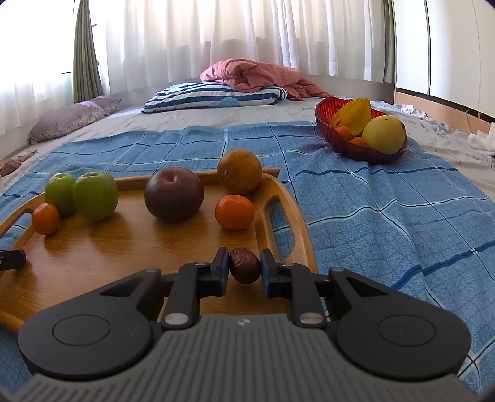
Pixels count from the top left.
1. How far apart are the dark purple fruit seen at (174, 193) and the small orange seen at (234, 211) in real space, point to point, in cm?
6.2
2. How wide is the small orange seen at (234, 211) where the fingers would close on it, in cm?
3.7
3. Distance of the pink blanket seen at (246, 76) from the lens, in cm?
97.2
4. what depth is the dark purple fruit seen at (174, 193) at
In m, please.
0.217
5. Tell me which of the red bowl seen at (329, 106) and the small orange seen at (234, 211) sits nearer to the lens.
small orange
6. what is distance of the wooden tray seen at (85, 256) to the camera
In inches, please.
7.3
